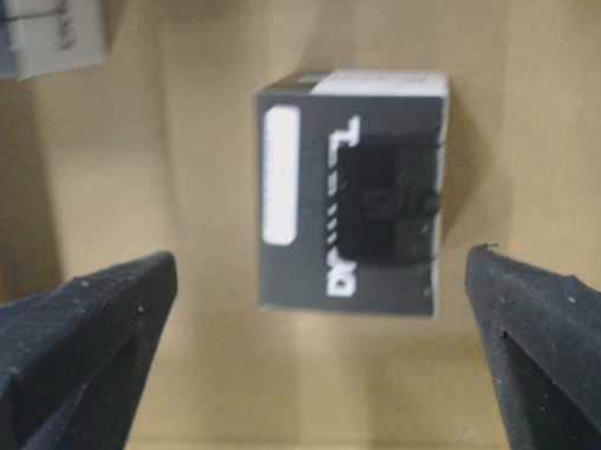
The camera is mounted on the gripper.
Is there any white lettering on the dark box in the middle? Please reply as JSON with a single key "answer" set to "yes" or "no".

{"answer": "yes"}

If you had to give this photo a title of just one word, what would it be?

Poised

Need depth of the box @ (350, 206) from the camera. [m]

0.194m.

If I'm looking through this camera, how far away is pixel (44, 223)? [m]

0.274m.

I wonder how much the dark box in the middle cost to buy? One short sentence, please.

I can't tell what it cost from the photo.

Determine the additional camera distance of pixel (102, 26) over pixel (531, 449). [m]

0.123m.

